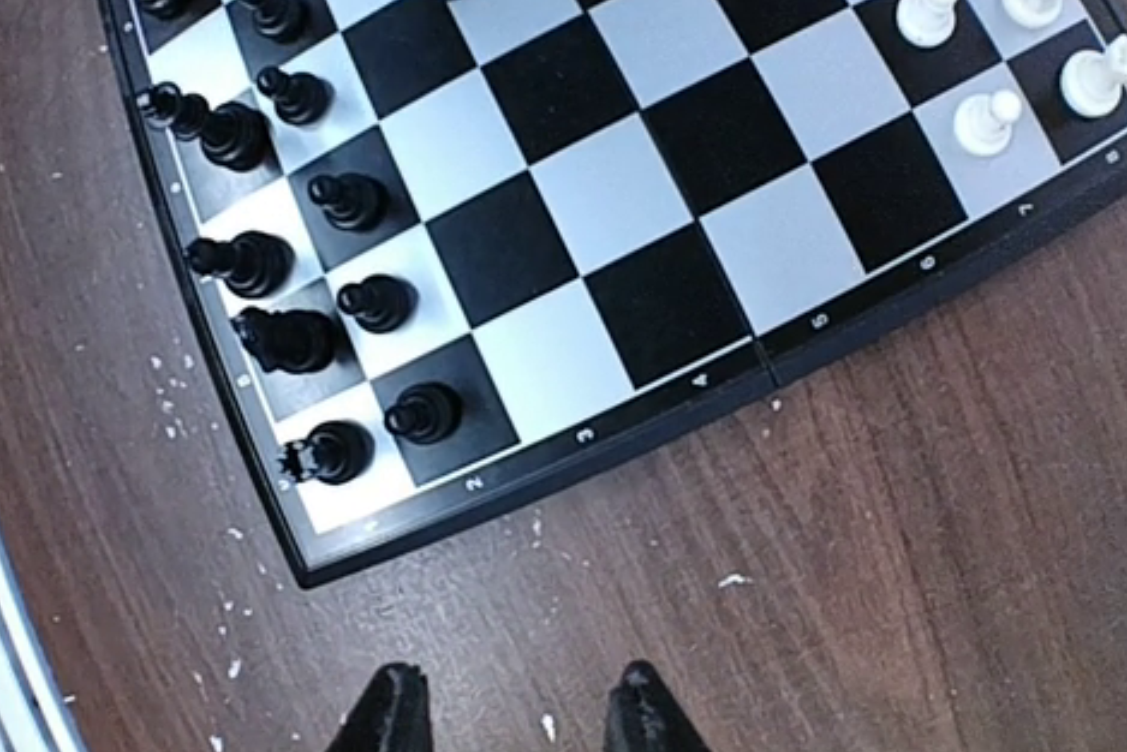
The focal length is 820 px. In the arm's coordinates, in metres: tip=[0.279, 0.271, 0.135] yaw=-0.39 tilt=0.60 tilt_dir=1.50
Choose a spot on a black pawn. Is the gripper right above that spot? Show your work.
Black pawn: at (380, 301)
Where the gripper would land: (612, 528)
Offset right in the picture ≈ -0.056 m
Offset up in the picture ≈ 0.062 m
Picture right, in the arm's axes = (cos(yaw), sin(yaw)) = (cos(-0.39), sin(-0.39)) = (0.925, -0.380)
Picture up, in the arm's axes = (-sin(yaw), cos(yaw)) = (0.380, 0.925)
Move = offset right × picture right + offset up × picture up = -0.056 × (0.925, -0.380) + 0.062 × (0.380, 0.925) = (-0.028, 0.079) m
New position = tip + move = (0.279, 0.271) + (-0.028, 0.079) = (0.251, 0.350) m
Length of the move = √((-0.028)² + 0.079²) = 0.084 m
Lined up (within 0.02 m)? 0.084 ≥ 0.02, so no
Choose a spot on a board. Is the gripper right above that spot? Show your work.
Board: at (669, 159)
Where the gripper would land: (612, 528)
Offset right in the picture ≈ 0.019 m
Offset up in the picture ≈ 0.095 m
Picture right, in the arm's axes = (cos(yaw), sin(yaw)) = (cos(-0.39), sin(-0.39)) = (0.925, -0.380)
Picture up, in the arm's axes = (-sin(yaw), cos(yaw)) = (0.380, 0.925)
Move = offset right × picture right + offset up × picture up = 0.019 × (0.925, -0.380) + 0.095 × (0.380, 0.925) = (0.054, 0.081) m
New position = tip + move = (0.279, 0.271) + (0.054, 0.081) = (0.333, 0.352) m
Length of the move = √(0.054² + 0.081²) = 0.097 m
Lined up (within 0.02 m)? 0.097 ≥ 0.02, so no
